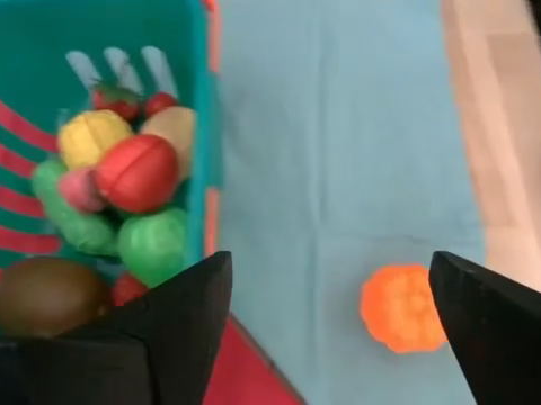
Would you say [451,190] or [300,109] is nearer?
[451,190]

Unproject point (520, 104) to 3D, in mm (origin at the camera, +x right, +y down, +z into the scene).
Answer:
(206, -81, 289)

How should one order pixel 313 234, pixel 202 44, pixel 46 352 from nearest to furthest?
pixel 46 352 < pixel 202 44 < pixel 313 234

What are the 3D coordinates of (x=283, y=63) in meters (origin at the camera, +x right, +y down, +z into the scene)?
(0.011, -0.118, 0.310)

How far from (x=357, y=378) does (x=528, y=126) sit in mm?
237

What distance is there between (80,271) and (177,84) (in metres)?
0.151

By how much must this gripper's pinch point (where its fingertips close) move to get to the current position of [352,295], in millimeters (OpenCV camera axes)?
(38, 40, 127)

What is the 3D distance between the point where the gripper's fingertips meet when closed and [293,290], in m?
0.135

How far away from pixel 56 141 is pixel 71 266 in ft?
0.382

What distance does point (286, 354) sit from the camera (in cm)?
22.3

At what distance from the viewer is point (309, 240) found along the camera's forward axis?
0.251m

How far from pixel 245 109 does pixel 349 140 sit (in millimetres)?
87

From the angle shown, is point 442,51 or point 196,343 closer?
point 196,343

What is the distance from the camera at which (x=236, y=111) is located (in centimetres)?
29.4

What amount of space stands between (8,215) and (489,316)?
0.914 feet

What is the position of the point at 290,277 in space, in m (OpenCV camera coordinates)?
(0.013, 0.050, 0.242)

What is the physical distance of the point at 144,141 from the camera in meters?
0.212

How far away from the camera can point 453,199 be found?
258 mm

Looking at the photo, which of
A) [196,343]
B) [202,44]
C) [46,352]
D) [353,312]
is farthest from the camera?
[353,312]

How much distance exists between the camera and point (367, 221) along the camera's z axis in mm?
255

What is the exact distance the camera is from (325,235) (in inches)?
9.91

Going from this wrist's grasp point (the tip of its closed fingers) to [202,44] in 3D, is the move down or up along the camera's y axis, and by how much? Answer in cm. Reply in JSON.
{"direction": "up", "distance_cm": 10.2}

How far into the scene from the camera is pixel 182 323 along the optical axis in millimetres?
69

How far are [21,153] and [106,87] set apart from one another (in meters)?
0.074

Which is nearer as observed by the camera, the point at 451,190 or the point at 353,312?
the point at 353,312

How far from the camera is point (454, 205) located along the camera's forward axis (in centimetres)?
25.7

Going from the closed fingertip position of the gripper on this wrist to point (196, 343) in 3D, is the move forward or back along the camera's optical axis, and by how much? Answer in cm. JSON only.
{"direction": "back", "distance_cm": 3.2}
